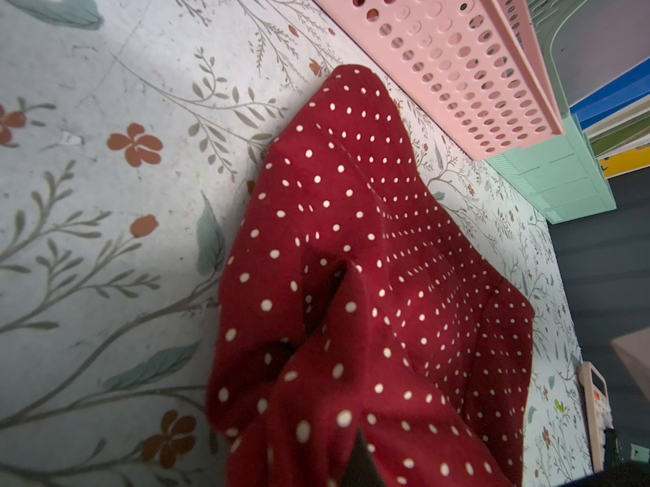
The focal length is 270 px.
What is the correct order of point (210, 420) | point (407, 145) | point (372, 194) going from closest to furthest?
point (210, 420) < point (372, 194) < point (407, 145)

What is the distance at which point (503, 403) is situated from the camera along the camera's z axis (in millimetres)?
196

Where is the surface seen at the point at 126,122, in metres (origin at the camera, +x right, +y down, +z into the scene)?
(-0.073, -0.042, 0.095)

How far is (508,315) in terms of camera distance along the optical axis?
24.0 centimetres

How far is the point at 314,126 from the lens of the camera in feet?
0.475

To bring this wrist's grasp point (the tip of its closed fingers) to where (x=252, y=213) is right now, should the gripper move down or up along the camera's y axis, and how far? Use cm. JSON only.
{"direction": "up", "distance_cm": 6.2}

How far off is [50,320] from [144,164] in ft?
0.181

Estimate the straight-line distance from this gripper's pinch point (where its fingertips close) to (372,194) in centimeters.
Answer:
10.1

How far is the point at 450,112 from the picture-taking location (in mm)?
277

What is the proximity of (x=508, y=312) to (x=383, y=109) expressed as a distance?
186 mm

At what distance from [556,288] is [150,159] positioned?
58.3cm

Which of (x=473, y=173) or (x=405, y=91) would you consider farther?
(x=473, y=173)

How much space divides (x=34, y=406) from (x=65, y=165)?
2.57 inches

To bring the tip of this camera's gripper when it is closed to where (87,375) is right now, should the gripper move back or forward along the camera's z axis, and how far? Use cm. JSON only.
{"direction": "back", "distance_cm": 2.2}

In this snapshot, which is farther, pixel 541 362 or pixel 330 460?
pixel 541 362

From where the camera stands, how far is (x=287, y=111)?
0.504 ft

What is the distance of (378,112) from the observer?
7.07 inches

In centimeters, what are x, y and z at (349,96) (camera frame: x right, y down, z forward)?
(1.4, -8.2, 16.6)

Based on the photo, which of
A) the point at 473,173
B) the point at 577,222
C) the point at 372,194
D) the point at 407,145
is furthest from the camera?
the point at 577,222

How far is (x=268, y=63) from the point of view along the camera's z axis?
15.2cm

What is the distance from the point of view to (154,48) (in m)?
0.109

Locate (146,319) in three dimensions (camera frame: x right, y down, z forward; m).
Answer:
(-0.059, 0.023, 0.086)

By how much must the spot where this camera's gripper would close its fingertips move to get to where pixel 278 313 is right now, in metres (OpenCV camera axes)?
(-0.010, -0.027, 0.003)

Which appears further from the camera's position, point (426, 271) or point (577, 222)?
point (577, 222)

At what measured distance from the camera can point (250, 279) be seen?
0.098 metres

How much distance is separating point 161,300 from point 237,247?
0.101ft

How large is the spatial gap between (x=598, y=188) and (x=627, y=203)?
129 millimetres
